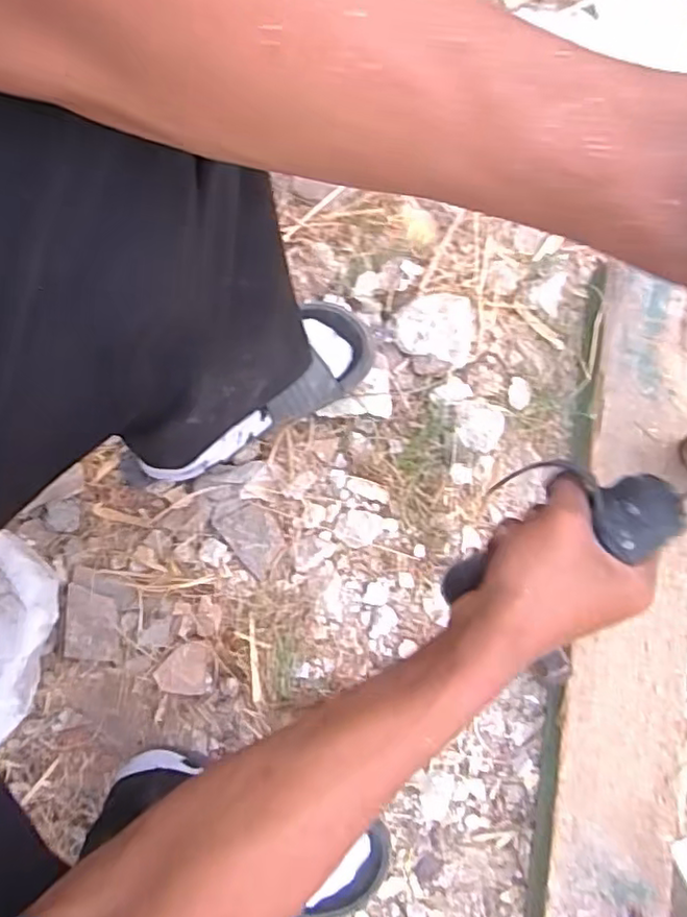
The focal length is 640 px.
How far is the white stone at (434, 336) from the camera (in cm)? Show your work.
Edges: (392, 331), (476, 331)
True size ≈ 8.7 cm
Size in pixels = 476 - 392 = 84 px
Depth = focal length · true size / size in pixels = 640 · 8.7 / 84 = 66.3 cm
